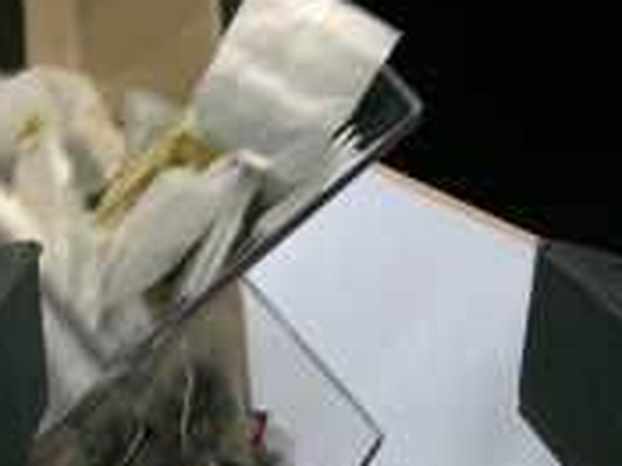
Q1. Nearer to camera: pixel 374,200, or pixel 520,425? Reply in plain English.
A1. Closer: pixel 520,425

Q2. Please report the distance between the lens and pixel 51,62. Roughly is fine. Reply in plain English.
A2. I'd say 28 cm.

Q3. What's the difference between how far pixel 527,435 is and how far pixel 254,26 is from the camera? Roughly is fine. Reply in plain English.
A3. Something like 20 cm.

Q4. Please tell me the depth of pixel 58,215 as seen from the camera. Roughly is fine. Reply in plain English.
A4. 16 cm.

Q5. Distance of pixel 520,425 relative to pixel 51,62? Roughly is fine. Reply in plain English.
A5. Straight line: 29 cm.

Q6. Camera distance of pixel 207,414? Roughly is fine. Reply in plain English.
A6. I'd estimate 29 cm.

